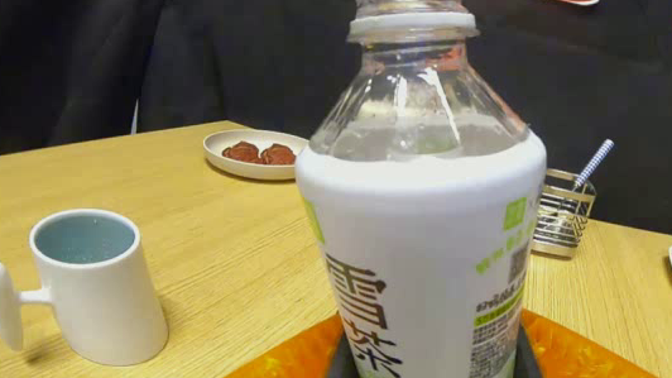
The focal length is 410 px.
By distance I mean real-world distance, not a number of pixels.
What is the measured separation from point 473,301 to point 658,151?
25.78 inches

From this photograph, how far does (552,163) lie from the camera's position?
620mm

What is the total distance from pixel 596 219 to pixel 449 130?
67.4 centimetres

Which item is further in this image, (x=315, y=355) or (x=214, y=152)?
(x=214, y=152)

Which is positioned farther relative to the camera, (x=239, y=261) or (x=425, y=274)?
(x=239, y=261)

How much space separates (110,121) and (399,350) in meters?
1.28

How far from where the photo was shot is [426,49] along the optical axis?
0.271 feet

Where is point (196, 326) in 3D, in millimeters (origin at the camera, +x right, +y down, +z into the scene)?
(-119, 129, 310)

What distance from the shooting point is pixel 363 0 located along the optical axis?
86 mm

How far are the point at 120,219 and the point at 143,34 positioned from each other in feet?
3.49

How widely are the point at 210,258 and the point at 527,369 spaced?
1.193ft

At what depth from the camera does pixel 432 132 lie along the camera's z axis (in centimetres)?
7.8

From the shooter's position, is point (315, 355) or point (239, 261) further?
point (239, 261)

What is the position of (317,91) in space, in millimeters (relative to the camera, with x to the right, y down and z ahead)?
(-43, -229, 844)

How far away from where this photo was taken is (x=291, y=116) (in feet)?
2.96

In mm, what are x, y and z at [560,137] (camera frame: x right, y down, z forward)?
(364, -93, 602)

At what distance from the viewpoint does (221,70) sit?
1.00m

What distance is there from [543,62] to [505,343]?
0.63 m

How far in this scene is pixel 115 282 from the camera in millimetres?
229

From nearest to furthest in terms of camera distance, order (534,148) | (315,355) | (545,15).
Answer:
1. (534,148)
2. (315,355)
3. (545,15)

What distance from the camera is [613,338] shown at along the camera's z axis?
0.29 meters

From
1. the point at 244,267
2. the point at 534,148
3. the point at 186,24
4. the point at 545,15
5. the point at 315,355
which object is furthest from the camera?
the point at 186,24

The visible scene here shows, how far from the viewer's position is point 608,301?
343mm
